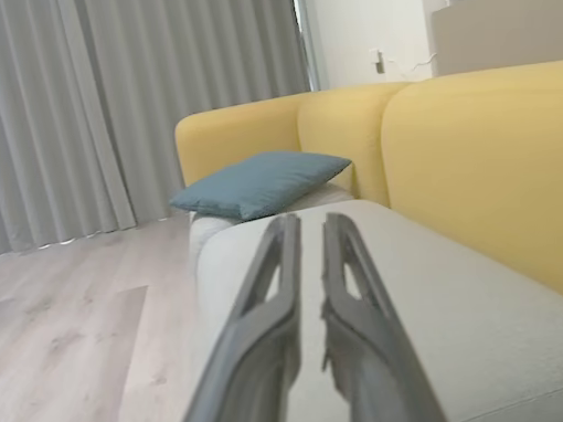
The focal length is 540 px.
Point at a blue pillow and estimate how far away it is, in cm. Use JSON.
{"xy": [256, 186], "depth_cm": 171.8}
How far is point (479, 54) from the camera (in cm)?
161.2
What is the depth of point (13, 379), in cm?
165.8
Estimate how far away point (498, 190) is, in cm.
103.4
